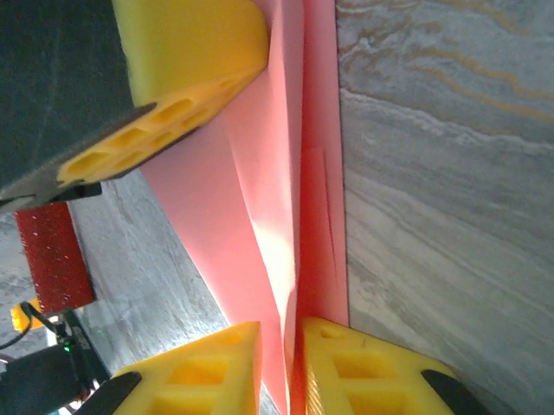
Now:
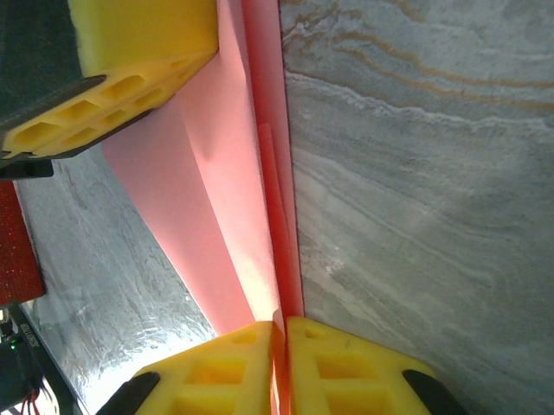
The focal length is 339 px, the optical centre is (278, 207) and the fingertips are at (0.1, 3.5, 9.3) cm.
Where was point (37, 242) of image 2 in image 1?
[87, 252]
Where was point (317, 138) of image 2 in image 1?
[384, 166]
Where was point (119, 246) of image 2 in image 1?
[165, 263]
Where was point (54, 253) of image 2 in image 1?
[102, 263]
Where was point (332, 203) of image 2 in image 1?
[403, 239]
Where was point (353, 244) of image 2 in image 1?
[428, 286]
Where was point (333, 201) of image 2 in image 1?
[404, 237]
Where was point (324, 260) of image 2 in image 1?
[391, 300]
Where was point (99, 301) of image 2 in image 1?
[146, 314]
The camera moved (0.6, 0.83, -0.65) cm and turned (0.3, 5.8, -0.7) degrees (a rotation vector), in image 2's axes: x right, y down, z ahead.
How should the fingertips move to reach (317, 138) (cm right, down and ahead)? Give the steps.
Same point in image 1: (384, 166)
Lens distortion: small
Without the rotation = (384, 166) rotated by (-0.3, -5.8, 0.7) degrees = (348, 170)
Parallax in y = 170 - 138 = 32 px
Pixels from centre = 170 - 207 = -37 px
Depth = (focal length · move down - pixels from centre · move ahead) / parallax = (339 · 0.83 - (-37) · (-0.65)) / 32 = (281.37 - 24.05) / 32 = 257.32 / 32 = 8.0 cm
Right of the camera = (x - centre x) · depth / focal length = (317 - 278) · 8.0 / 339 = 0.9 cm
Down from the camera = (y - centre y) · depth / focal length = (138 - 207) · 8.0 / 339 = -1.6 cm
From the fingertips = (right, down, depth) - fingertips = (0.9, -1.6, 8.0) - (0.1, 3.5, 9.3) = (0.8, -5.1, -1.3) cm
Is that point where the fingertips would close? no
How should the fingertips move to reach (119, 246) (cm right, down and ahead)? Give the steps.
Same point in image 1: (165, 263)
Lens distortion: small
Without the rotation = (165, 263) rotated by (-0.3, -5.8, 0.7) degrees = (125, 265)
Parallax in y = 265 - 246 = 19 px
Pixels from centre = 265 - 207 = 58 px
Depth = (focal length · move down - pixels from centre · move ahead) / parallax = (339 · 0.83 - 58 · (-0.65)) / 19 = (281.37 - (-37.7)) / 19 = 319.07 / 19 = 16.8 cm
Right of the camera = (x - centre x) · depth / focal length = (119 - 278) · 16.8 / 339 = -7.9 cm
Down from the camera = (y - centre y) · depth / focal length = (246 - 207) · 16.8 / 339 = 1.9 cm
From the fingertips = (right, down, depth) - fingertips = (-7.9, 1.9, 16.8) - (0.1, 3.5, 9.3) = (-8.0, -1.6, 7.5) cm
Is that point where the fingertips would close? no
